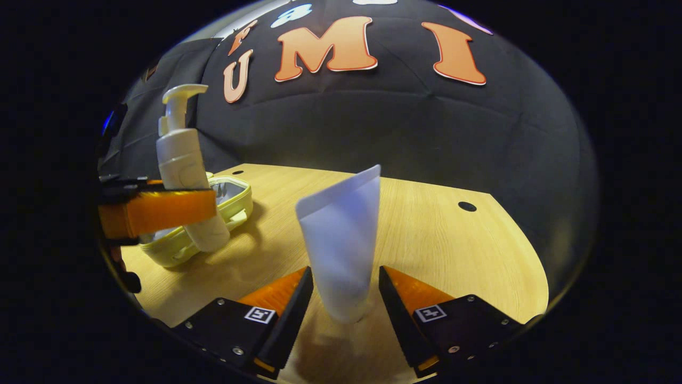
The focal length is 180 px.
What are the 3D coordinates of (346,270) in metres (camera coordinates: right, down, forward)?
(0.002, 0.054, 0.104)

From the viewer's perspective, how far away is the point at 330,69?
369 mm

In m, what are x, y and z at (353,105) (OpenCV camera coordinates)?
(0.030, -0.300, 0.431)

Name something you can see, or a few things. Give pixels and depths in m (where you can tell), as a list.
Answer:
- small open suitcase [229,200]: 0.246 m
- white tube [341,240]
- wooden table [453,245]: 0.237 m

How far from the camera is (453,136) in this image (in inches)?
14.82

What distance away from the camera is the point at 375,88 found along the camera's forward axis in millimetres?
375

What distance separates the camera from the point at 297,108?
48.7 cm

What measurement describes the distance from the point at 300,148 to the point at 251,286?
0.54 metres

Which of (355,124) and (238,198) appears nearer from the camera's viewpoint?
(238,198)

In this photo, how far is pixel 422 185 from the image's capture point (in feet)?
1.57

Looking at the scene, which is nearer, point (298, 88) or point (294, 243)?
point (294, 243)

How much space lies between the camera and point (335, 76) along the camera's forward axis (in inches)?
15.05

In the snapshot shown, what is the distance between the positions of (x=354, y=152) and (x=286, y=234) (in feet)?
1.20

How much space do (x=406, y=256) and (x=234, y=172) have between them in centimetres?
73.6

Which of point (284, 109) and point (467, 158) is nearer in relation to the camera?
point (467, 158)

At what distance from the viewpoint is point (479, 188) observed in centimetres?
42.4

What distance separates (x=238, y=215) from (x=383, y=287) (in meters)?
0.27

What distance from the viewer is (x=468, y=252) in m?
0.21
